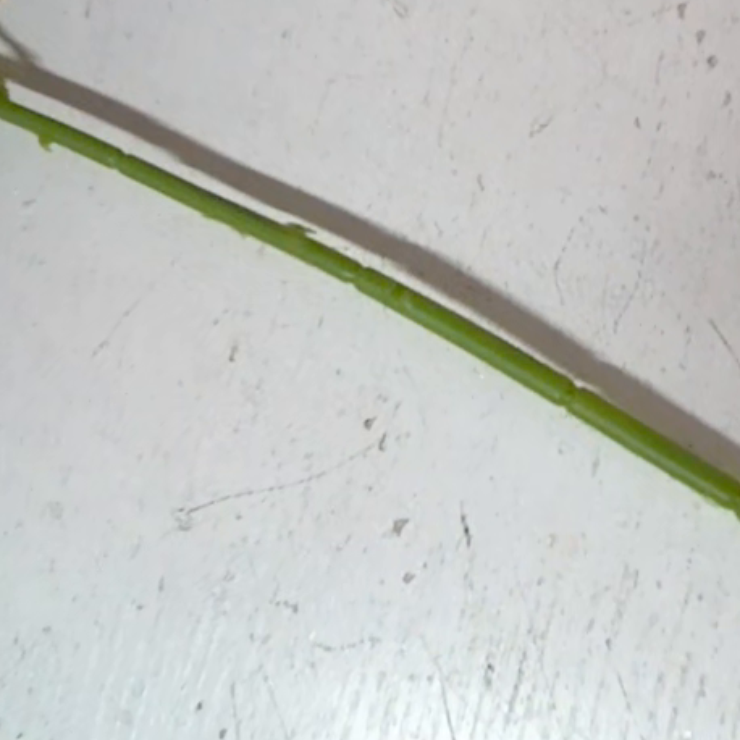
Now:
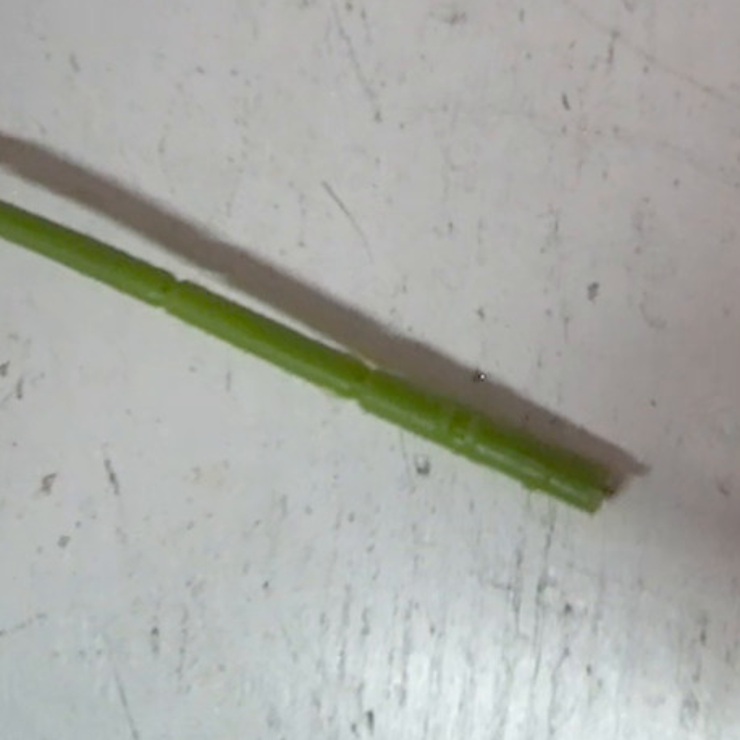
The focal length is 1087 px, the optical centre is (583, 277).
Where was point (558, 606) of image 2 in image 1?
out of view
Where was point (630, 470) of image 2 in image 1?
out of view
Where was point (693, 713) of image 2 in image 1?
out of view
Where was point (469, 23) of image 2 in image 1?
out of view
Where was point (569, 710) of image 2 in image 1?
out of view
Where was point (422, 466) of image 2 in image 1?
out of view
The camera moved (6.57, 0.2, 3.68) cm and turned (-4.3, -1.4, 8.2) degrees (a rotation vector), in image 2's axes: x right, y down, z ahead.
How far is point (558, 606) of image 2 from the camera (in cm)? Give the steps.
Same point in image 1: out of view, so can't triangulate
Depth by eye ~ 14.5 cm
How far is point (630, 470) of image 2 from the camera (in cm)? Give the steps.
Same point in image 1: out of view, so can't triangulate
Depth by eye ~ 14.0 cm
